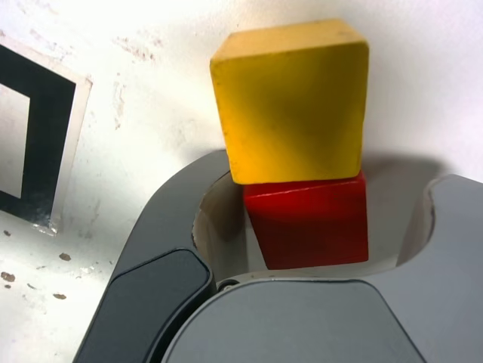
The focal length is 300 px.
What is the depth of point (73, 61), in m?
0.121
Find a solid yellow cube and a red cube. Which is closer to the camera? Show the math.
Solid yellow cube: pixel (290, 83), depth ≈ 7.5 cm
Red cube: pixel (309, 223), depth ≈ 10.5 cm
Depths: 7.5 < 10.5
Closer: solid yellow cube
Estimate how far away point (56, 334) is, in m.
0.272
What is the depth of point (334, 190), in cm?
9.5
